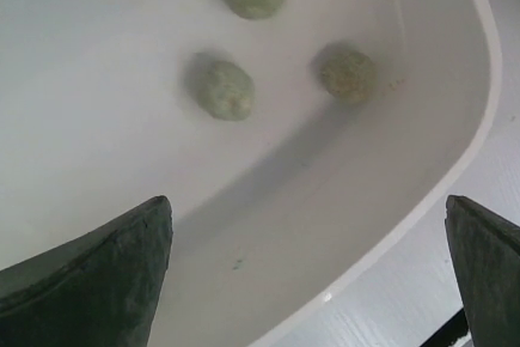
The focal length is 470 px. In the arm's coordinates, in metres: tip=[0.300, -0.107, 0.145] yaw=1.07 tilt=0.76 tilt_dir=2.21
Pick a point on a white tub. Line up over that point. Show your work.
White tub: at (108, 5)
Spot straight below the gripper: (225, 140)
Gap right in the image ≈ -0.057 m
Gap up in the image ≈ 0.074 m
Image right, in the arm's axes = (cos(yaw), sin(yaw)) = (cos(1.07), sin(1.07)) = (0.480, 0.877)
Image up, in the arm's axes = (-sin(yaw), cos(yaw)) = (-0.877, 0.480)
Move = gap right × image right + gap up × image up = -0.057 × (0.480, 0.877) + 0.074 × (-0.877, 0.480) = (-0.092, -0.014) m
Target = tip + move = (0.300, -0.107) + (-0.092, -0.014) = (0.208, -0.121) m
Length of the move = √((-0.092)² + (-0.014)²) = 0.093 m
Lined up before moving (within 0.02 m)? 0.093 ≥ 0.02, so no
